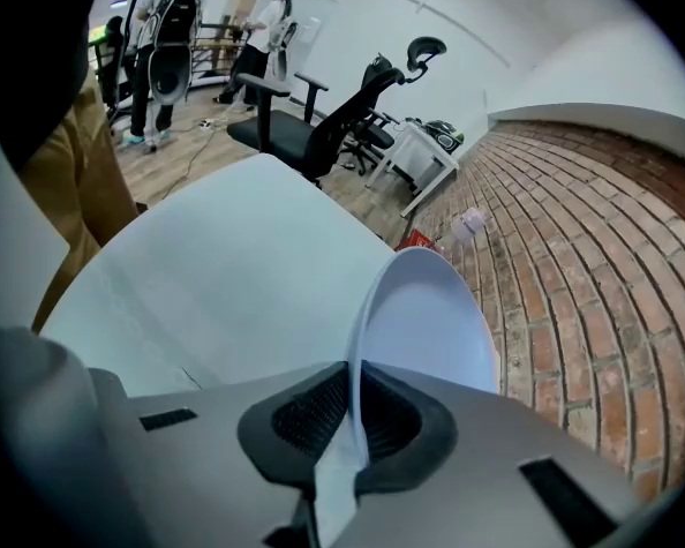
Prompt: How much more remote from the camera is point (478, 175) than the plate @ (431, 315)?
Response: Approx. 75.8 cm

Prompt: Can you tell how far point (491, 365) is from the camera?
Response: Approx. 17.4 cm

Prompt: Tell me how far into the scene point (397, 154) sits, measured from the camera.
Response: Approx. 215.8 cm

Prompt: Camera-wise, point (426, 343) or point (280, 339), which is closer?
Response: Point (280, 339)

